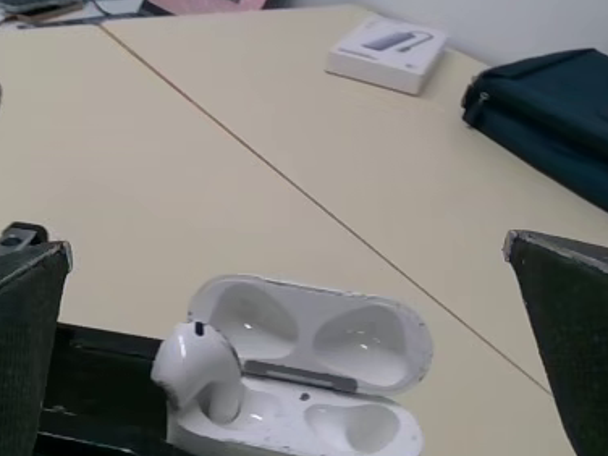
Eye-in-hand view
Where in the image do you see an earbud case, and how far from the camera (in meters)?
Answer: [298, 413], 0.12 m
